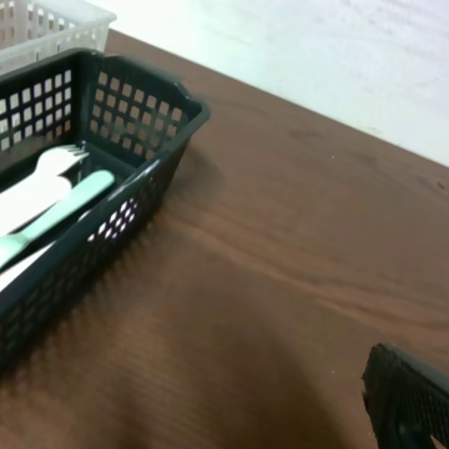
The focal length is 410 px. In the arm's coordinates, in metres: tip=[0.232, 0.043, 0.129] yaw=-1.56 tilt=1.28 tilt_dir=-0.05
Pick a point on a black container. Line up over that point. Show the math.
Black container: at (89, 99)
Where the gripper would land: below the picture
Gap right in the picture ≈ -0.059 m
Gap up in the picture ≈ 0.286 m
Picture right, in the arm's axes = (cos(yaw), sin(yaw)) = (cos(-1.56), sin(-1.56)) = (0.011, -1.000)
Picture up, in the arm's axes = (-sin(yaw), cos(yaw)) = (1.000, 0.011)
Move = gap right × picture right + gap up × picture up = -0.059 × (0.011, -1.000) + 0.286 × (1.000, 0.011) = (0.285, 0.062) m
Target = tip + move = (0.232, 0.043) + (0.285, 0.062) = (0.517, 0.105) m
Length of the move = √(0.285² + 0.062²) = 0.292 m
Lined up before the move (within 0.02 m)? 0.292 ≥ 0.02, so no
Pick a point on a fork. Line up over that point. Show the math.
Fork: at (3, 248)
Where the gripper would land: below the picture
Gap right in the picture ≈ -0.085 m
Gap up in the picture ≈ 0.128 m
Picture right, in the arm's axes = (cos(yaw), sin(yaw)) = (cos(-1.56), sin(-1.56)) = (0.011, -1.000)
Picture up, in the arm's axes = (-sin(yaw), cos(yaw)) = (1.000, 0.011)
Move = gap right × picture right + gap up × picture up = -0.085 × (0.011, -1.000) + 0.128 × (1.000, 0.011) = (0.127, 0.086) m
Target = tip + move = (0.232, 0.043) + (0.127, 0.086) = (0.359, 0.129) m
Length of the move = √(0.127² + 0.086²) = 0.153 m
Lined up before the move (within 0.02 m)? 0.153 ≥ 0.02, so no
